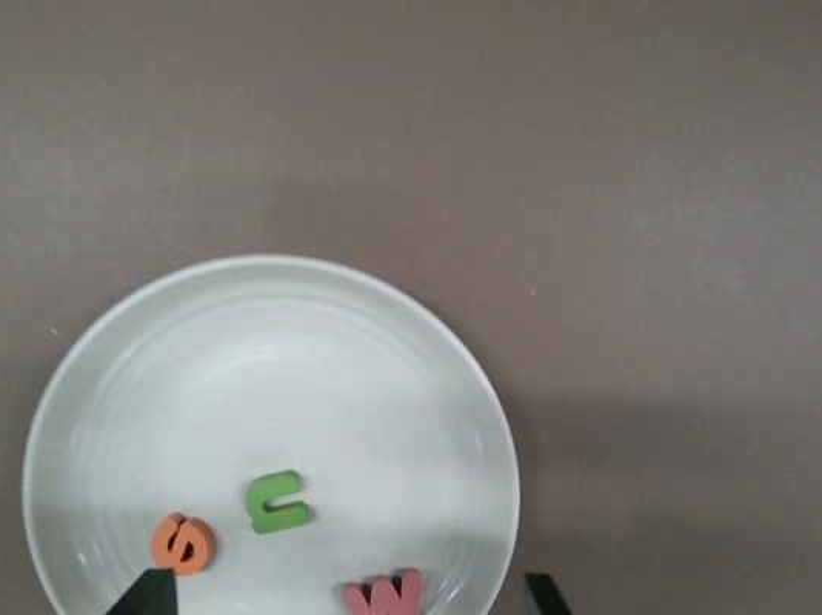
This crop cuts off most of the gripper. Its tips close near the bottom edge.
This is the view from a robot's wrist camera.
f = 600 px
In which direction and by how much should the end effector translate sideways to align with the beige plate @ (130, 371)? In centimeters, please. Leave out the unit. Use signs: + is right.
-9.6
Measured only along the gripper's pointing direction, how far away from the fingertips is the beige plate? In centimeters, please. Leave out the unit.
8.6
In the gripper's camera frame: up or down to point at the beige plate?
up
